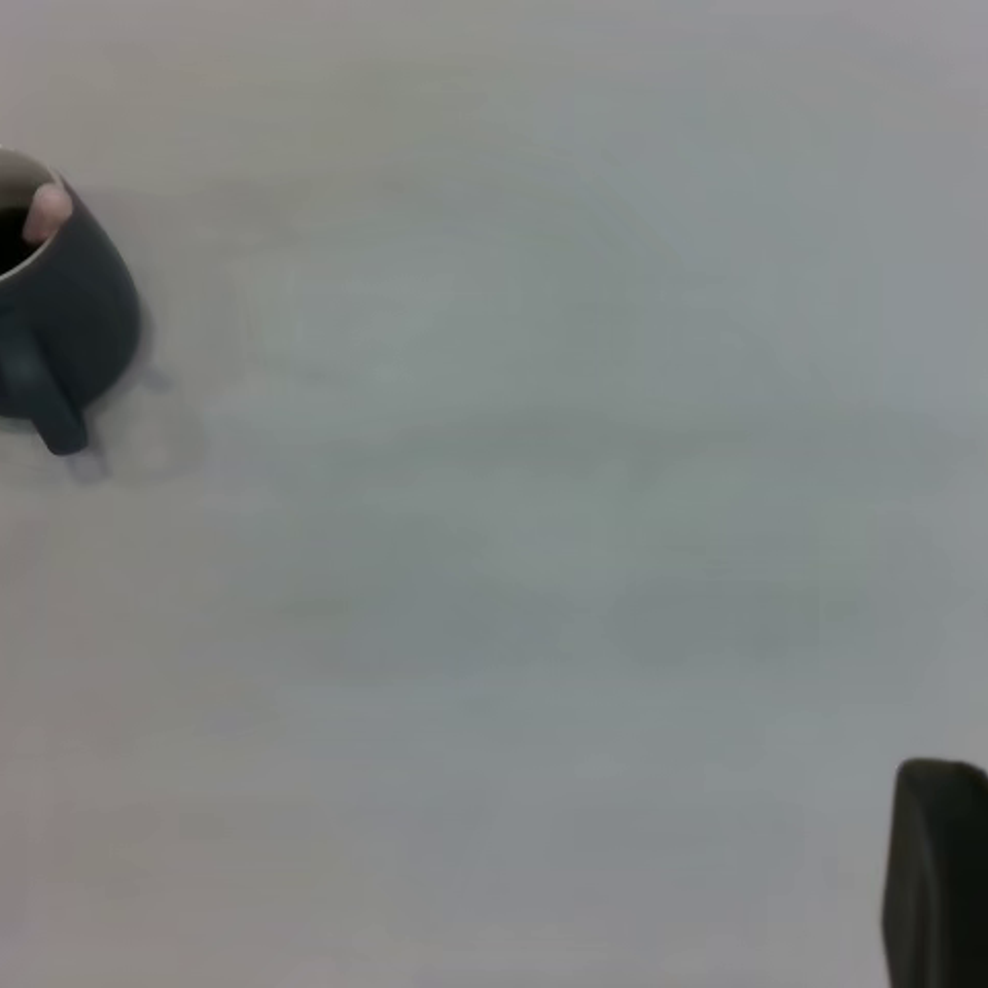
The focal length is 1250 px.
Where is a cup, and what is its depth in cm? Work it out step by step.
Location: (15, 289)
Endpoints: (28, 157), (28, 420)
Span in pixels = 420 - 157 = 263 px
True span ≈ 11.1 cm
Depth = focal length · true span / span in pixels = 1250 · 11.1 / 263 = 52.8 cm
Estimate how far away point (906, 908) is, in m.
0.099
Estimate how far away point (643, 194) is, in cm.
61.6
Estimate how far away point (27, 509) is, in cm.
52.7
